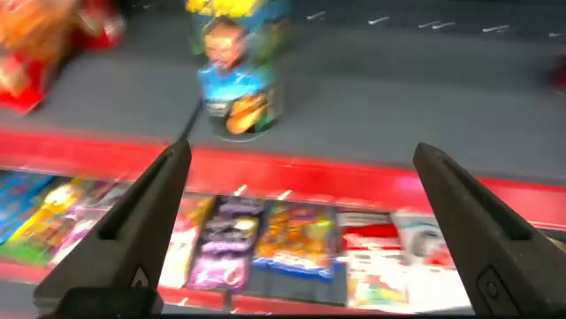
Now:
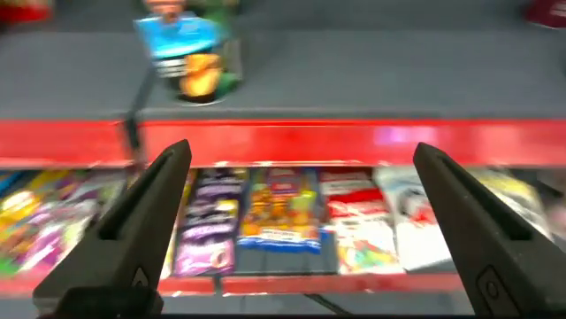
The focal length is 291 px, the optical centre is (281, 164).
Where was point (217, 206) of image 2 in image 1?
[235, 224]
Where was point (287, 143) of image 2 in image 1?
[312, 182]
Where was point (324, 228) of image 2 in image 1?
[336, 258]
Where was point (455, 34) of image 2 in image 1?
[480, 93]
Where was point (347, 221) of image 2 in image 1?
[360, 254]
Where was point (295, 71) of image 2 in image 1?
[326, 116]
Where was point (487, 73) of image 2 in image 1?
[506, 136]
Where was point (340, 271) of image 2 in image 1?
[349, 304]
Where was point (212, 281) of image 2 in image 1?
[223, 296]
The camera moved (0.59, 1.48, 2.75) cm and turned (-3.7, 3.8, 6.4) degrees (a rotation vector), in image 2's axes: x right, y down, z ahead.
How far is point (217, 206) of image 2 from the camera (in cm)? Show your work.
Same point in image 1: (235, 224)
Lens distortion: small
With the camera's turn undone = (235, 224) rotated by (3.7, -3.8, -6.4) degrees = (222, 211)
Shift in x = 222 − 217 = 5 px, too small to triangulate
Depth ≈ 61.6 cm
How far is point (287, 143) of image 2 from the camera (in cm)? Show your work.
Same point in image 1: (312, 182)
Lens distortion: small
With the camera's turn undone = (312, 182) rotated by (3.7, -3.8, -6.4) degrees = (293, 161)
Shift in y = 161 − 143 = 18 px
Pixels from centre = 161 − 164 = -3 px
Depth = (focal length × move down − pixels from centre × move ahead) ÷ shift = (291 × 1.48 − (-3) × 2.75) ÷ 18 = (430.68 − (-8.25)) ÷ 18 = 438.93 ÷ 18 = 24.4 cm
